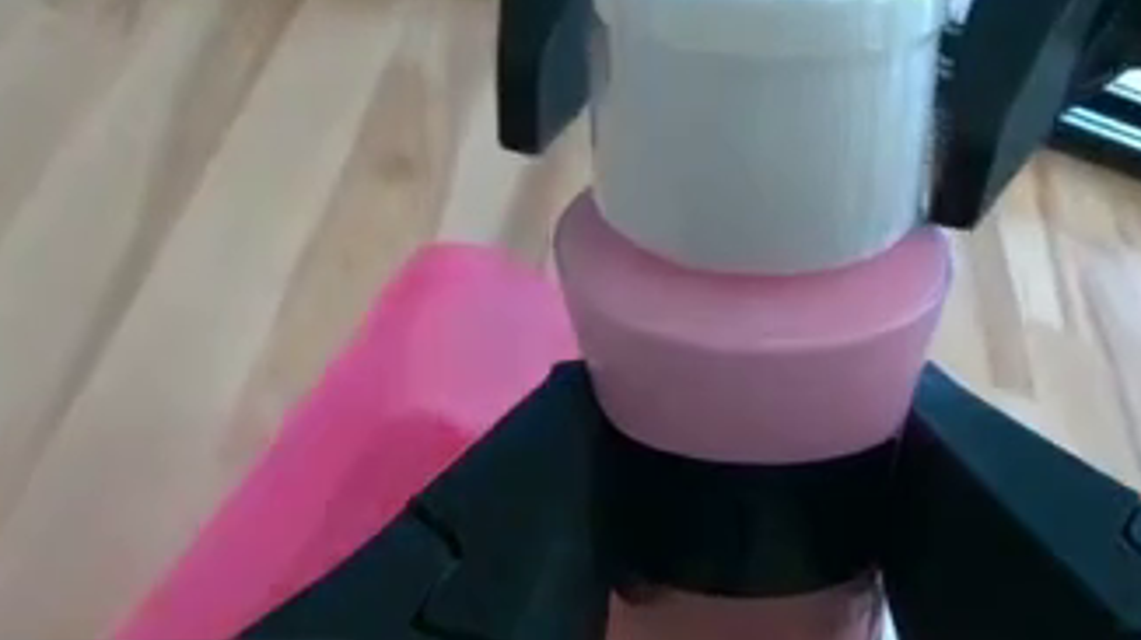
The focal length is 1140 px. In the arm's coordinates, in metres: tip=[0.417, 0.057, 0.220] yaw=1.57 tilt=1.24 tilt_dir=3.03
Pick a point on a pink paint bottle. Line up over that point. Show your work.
Pink paint bottle: pixel (750, 253)
Going straight down, the gripper lands at: (764, 421)
Error right in the image ≈ -0.012 m
Error up in the image ≈ -0.010 m, after correcting for the viewing angle (in raw pixels, the point is above the landing spot)
Image right, in the arm's axes = (cos(yaw), sin(yaw)) = (cos(1.57), sin(1.57)) = (0.001, 1.000)
Image up, in the arm's axes = (-sin(yaw), cos(yaw)) = (-1.000, 0.001)
Move = error right × image right + error up × image up = -0.012 × (0.001, 1.000) + (-0.010) × (-1.000, 0.001) = (0.010, -0.012) m
New position = tip + move = (0.417, 0.057) + (0.010, -0.012) = (0.427, 0.045) m
Distance to move = √(0.010² + (-0.012)²) = 0.016 m
Lined up already (within 0.02 m)? 0.016 < 0.02, so yes
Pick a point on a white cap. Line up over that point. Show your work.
White cap: pixel (775, 1)
Going straight down, the gripper lands at: (764, 421)
Error right in the image ≈ -0.017 m
Error up in the image ≈ -0.005 m, after correcting for the viewing angle (in raw pixels, the point is above the landing spot)
Image right, in the arm's axes = (cos(yaw), sin(yaw)) = (cos(1.57), sin(1.57)) = (0.001, 1.000)
Image up, in the arm's axes = (-sin(yaw), cos(yaw)) = (-1.000, 0.001)
Move = error right × image right + error up × image up = -0.017 × (0.001, 1.000) + (-0.005) × (-1.000, 0.001) = (0.005, -0.017) m
New position = tip + move = (0.417, 0.057) + (0.005, -0.017) = (0.422, 0.040) m
Distance to move = √(0.005² + (-0.017)²) = 0.018 m
Lined up already (within 0.02 m)? 0.018 < 0.02, so yes
